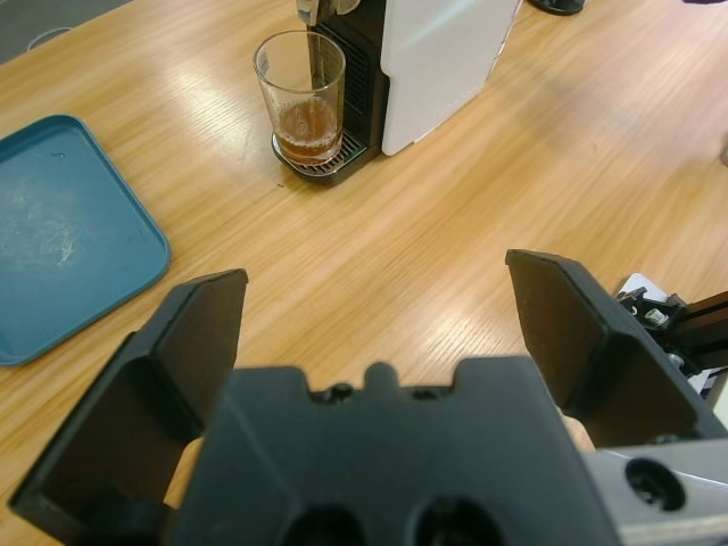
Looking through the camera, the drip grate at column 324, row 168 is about 34 cm away.
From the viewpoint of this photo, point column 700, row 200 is 40 cm away.
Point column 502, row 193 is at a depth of 38 cm.
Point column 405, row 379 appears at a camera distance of 30 cm.
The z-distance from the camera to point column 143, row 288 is 30 cm.
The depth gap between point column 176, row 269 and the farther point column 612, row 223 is 6 cm.
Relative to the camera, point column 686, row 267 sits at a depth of 37 cm.
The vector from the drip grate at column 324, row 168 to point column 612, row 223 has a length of 32 cm.
